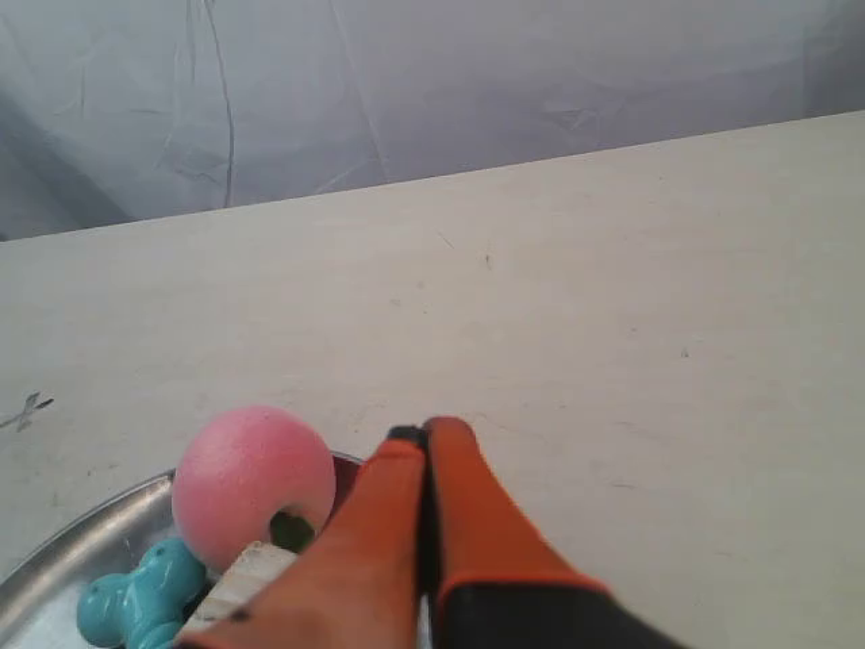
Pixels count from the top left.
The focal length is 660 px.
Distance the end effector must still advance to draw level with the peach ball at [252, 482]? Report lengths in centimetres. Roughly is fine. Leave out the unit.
15
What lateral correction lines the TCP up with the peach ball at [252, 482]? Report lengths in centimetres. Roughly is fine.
left: 8
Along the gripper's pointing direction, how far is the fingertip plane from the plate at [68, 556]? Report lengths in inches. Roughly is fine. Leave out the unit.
8
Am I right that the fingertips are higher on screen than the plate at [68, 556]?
yes
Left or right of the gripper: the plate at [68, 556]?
left
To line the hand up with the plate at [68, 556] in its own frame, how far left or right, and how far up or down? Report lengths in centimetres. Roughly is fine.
left: 19 / down: 19
